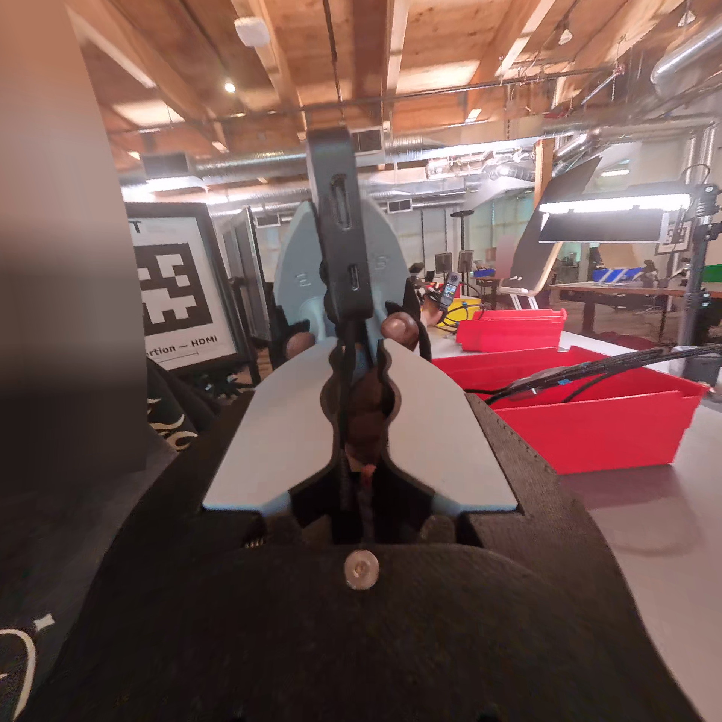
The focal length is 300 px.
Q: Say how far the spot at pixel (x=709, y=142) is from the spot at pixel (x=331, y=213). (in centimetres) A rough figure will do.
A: Just about 674cm.
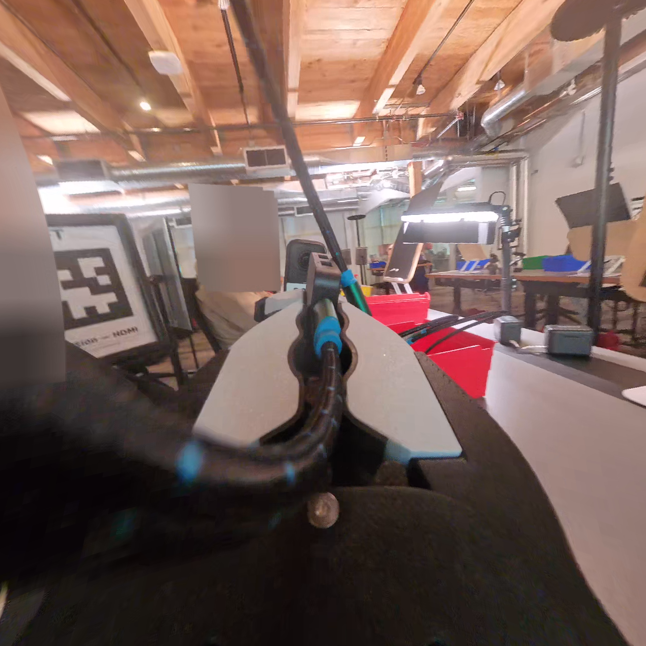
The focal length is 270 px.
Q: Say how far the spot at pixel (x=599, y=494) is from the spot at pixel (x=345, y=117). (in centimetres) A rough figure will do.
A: Just about 584cm.
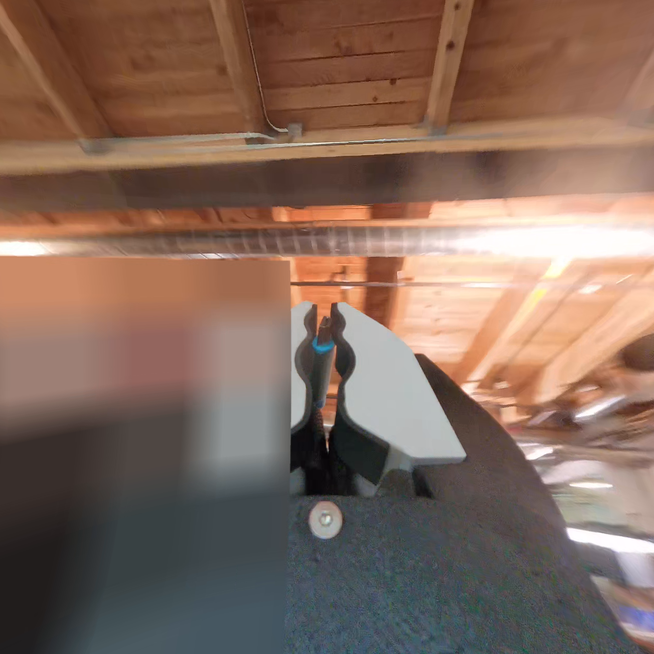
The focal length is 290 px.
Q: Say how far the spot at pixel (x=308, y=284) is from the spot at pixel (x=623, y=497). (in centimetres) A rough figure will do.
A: Just about 593cm.
